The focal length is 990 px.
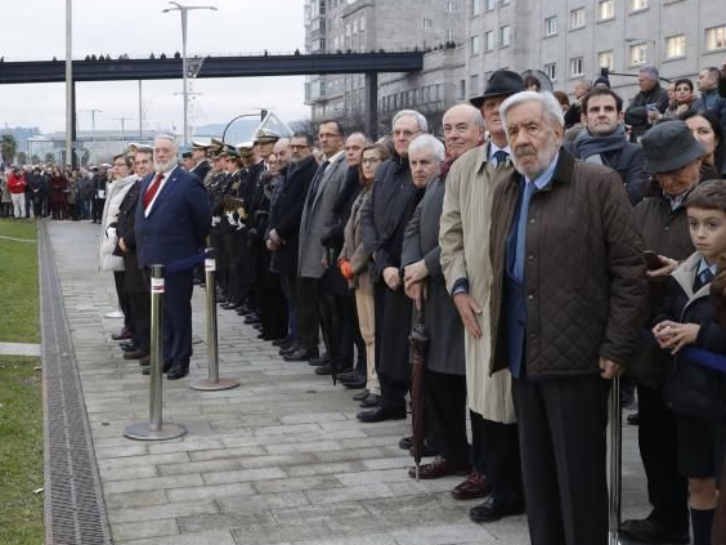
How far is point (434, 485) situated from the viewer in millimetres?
5814

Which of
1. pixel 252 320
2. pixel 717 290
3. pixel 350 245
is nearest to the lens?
pixel 717 290

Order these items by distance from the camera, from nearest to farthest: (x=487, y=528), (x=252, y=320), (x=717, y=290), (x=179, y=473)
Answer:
(x=717, y=290) → (x=487, y=528) → (x=179, y=473) → (x=252, y=320)

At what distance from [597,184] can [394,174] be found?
125 inches

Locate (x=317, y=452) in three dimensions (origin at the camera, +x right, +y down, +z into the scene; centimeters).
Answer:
(-30, 116, 644)

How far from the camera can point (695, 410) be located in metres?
4.10

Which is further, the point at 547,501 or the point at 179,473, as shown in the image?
the point at 179,473

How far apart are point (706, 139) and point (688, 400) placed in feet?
8.54

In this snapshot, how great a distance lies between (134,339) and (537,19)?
65.4 metres

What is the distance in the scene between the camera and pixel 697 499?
14.0 ft

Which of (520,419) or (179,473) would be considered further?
(179,473)

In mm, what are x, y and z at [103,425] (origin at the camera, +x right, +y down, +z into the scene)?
(-1865, 1099, 7086)

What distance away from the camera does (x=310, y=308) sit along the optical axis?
953cm

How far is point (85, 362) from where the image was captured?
9445 mm

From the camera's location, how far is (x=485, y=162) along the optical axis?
17.3ft

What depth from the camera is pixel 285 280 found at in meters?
10.1

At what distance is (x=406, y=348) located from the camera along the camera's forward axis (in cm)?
690

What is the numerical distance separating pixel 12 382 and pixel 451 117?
4.59m

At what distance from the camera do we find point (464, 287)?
5.19 metres

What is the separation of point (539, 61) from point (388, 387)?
66453mm

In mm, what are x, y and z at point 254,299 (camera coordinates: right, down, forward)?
(-1395, 344, 12623)

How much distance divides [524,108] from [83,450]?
12.6ft
